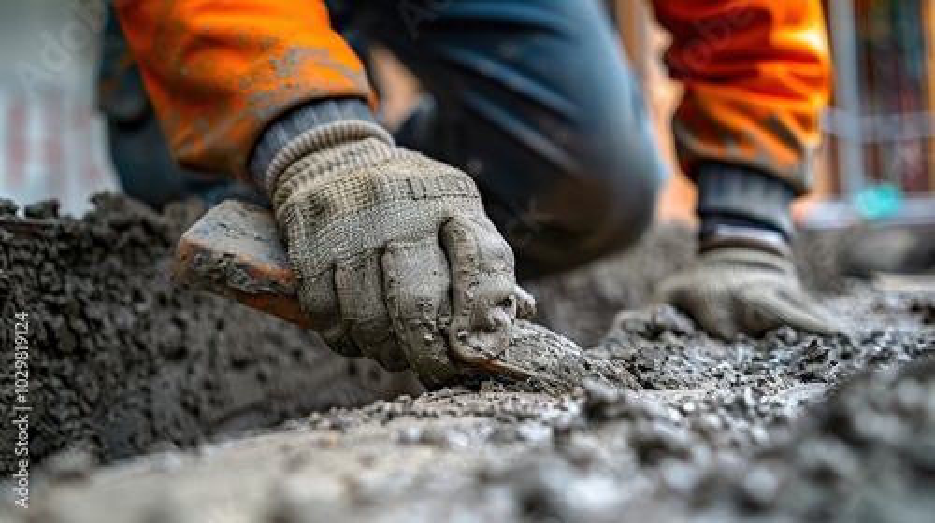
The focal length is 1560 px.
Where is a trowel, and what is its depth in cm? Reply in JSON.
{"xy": [272, 290], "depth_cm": 94.6}
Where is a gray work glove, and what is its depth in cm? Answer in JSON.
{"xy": [393, 253], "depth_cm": 91.1}
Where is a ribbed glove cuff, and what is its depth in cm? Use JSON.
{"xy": [326, 155], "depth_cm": 97.7}
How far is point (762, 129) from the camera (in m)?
1.345
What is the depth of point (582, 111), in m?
1.464
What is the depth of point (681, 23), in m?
1.422
